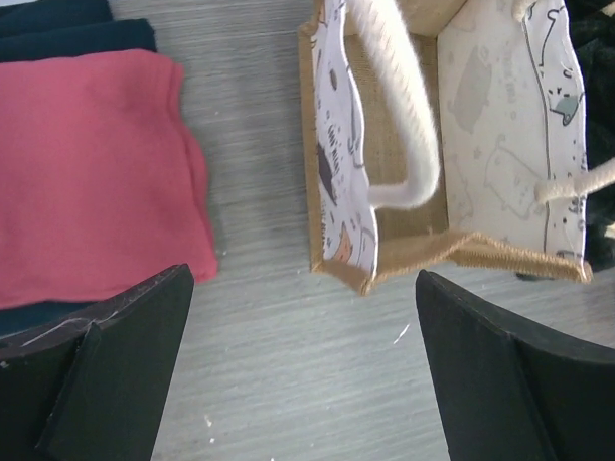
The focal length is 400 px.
Which of these two is further from the camera: the spot at pixel (27,392), the spot at pixel (393,298)?
Answer:
the spot at pixel (393,298)
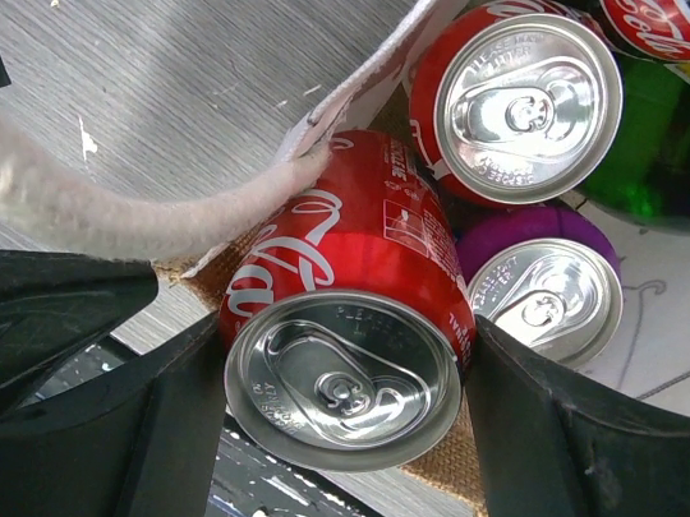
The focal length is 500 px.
Which of these two is further from the camera: the red cola can near (335,275), the purple can near (546,294)?
Answer:
the purple can
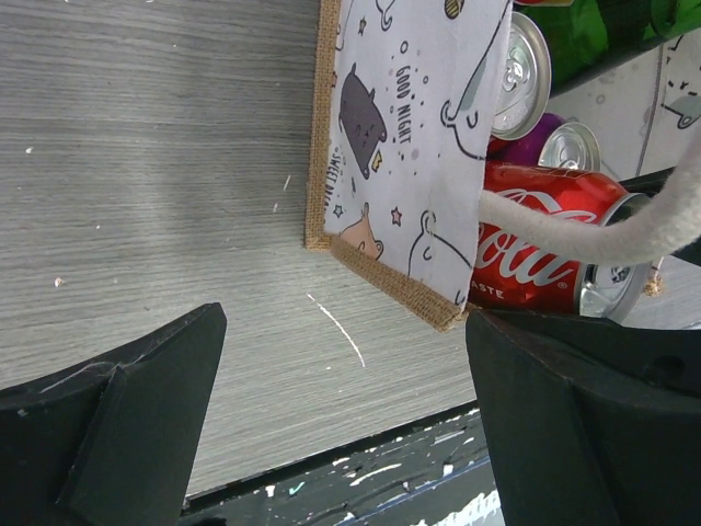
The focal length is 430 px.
Which of these two is further from the camera: the spot at pixel (122,160), the spot at pixel (515,368)?
Answer:
the spot at pixel (122,160)
